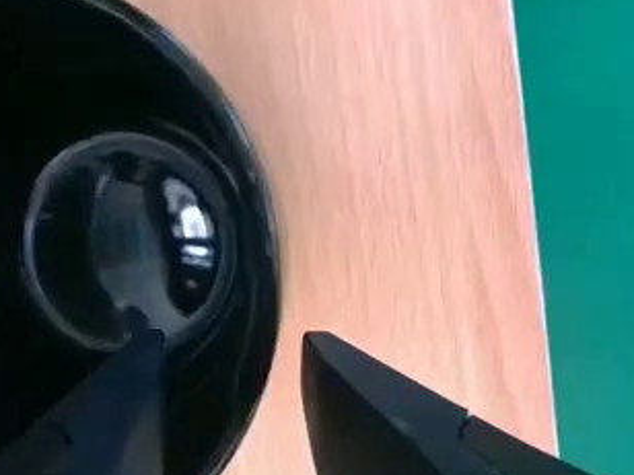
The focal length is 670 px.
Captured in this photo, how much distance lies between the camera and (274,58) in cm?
19.0

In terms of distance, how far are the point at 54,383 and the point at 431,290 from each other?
4.15 inches

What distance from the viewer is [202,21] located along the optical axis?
19.1 centimetres

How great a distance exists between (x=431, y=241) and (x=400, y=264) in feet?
0.033

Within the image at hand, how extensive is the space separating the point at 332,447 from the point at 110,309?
0.110m

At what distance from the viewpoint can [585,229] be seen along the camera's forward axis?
0.763 feet

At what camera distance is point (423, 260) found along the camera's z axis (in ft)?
0.623

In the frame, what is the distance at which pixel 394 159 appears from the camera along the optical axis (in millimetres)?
189

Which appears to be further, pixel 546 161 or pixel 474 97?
pixel 546 161

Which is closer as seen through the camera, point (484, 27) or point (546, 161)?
point (484, 27)

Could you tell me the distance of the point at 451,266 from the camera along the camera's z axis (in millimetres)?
190

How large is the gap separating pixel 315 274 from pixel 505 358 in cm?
5.4

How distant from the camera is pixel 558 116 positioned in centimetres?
23.1

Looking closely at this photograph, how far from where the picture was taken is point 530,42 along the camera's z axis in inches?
9.06

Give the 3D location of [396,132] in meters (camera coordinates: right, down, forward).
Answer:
(0.020, -0.028, 0.189)

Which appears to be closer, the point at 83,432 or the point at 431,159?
the point at 83,432

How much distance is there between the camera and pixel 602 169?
23.1cm

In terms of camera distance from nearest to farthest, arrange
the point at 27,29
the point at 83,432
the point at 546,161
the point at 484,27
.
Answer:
the point at 83,432
the point at 27,29
the point at 484,27
the point at 546,161

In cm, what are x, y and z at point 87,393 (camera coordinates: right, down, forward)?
(-2.7, 1.9, 7.6)

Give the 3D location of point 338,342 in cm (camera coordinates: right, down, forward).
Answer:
(0.3, 1.6, 10.2)

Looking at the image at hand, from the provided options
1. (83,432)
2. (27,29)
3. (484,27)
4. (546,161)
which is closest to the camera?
(83,432)
